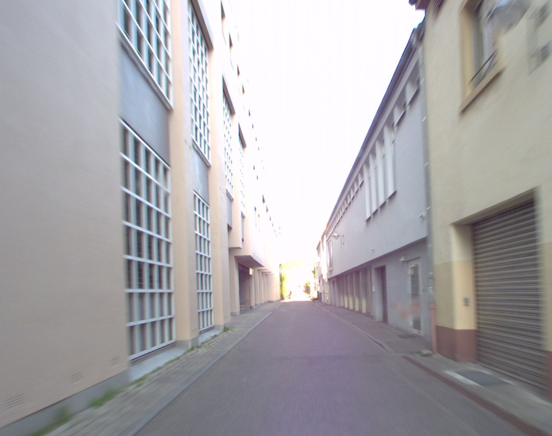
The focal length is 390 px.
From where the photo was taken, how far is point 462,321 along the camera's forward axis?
24.8 ft

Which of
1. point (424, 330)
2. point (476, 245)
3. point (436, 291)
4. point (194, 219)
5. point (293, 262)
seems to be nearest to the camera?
point (476, 245)

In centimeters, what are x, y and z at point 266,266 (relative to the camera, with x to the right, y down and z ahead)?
(-87, 480, 3859)

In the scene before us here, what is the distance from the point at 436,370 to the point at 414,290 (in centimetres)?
513

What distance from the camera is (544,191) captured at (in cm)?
495

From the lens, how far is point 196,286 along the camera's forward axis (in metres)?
10.6

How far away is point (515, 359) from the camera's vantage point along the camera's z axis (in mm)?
6026

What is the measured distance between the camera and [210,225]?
48.1ft

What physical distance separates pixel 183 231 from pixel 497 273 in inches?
285

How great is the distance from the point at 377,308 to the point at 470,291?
911cm

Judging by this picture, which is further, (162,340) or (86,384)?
(162,340)

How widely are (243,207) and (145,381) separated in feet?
58.7

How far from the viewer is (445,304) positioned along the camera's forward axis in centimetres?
810

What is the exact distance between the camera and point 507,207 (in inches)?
247

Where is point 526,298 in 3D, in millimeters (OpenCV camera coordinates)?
(4048, 1260, 5834)

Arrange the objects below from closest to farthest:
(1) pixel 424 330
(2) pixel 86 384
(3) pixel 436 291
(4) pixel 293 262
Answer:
(2) pixel 86 384 → (3) pixel 436 291 → (1) pixel 424 330 → (4) pixel 293 262

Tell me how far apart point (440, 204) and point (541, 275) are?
3.85m

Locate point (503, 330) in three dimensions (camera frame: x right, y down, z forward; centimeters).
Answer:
(406, 195, 642)

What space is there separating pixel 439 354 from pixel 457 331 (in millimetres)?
1011

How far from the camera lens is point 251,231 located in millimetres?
25279

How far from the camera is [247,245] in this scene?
2420 cm

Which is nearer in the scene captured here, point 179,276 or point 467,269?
point 467,269

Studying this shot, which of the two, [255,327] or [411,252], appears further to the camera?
[255,327]
